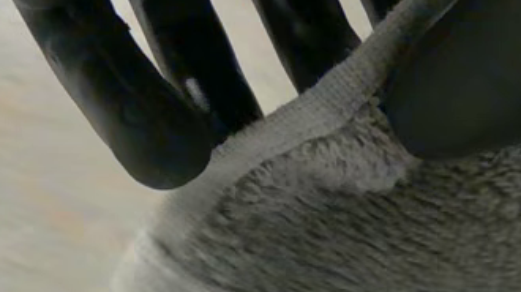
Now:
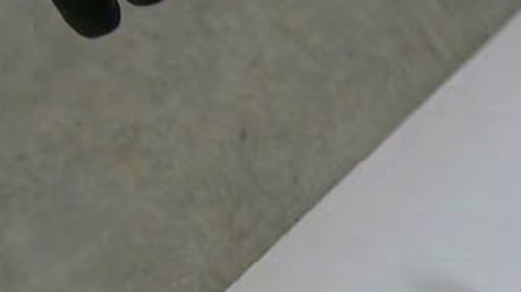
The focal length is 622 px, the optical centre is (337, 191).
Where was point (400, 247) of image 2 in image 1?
out of view
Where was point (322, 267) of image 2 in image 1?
out of view
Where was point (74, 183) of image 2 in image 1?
out of view
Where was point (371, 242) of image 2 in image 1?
out of view
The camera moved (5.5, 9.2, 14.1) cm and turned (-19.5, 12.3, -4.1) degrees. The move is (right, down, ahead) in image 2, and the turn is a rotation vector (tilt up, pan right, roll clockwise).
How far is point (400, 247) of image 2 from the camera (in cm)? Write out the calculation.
Match in image 1: out of view, so can't triangulate
Depth by eye ≈ 42.3 cm
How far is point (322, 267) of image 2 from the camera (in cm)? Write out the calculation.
Match in image 1: out of view, so can't triangulate
Depth by eye ≈ 48.7 cm
